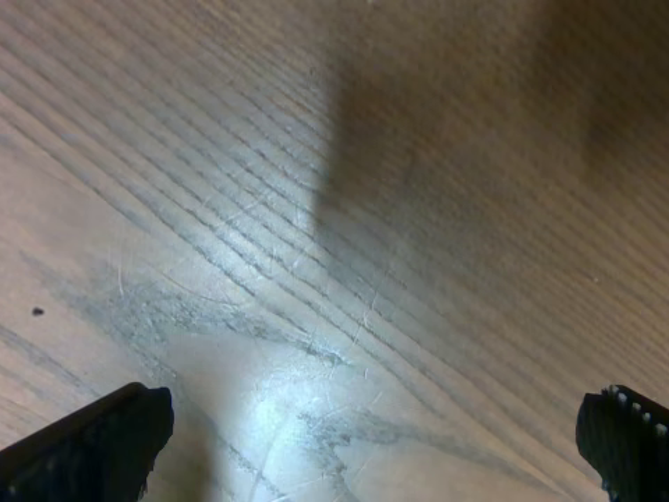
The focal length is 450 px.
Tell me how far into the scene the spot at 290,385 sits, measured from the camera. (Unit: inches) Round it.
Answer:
7
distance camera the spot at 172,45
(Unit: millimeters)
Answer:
150
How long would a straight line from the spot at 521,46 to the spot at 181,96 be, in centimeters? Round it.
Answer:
11
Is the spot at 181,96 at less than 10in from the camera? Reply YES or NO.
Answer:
YES
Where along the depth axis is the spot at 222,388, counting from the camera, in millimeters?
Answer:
186
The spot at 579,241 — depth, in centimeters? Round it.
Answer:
15
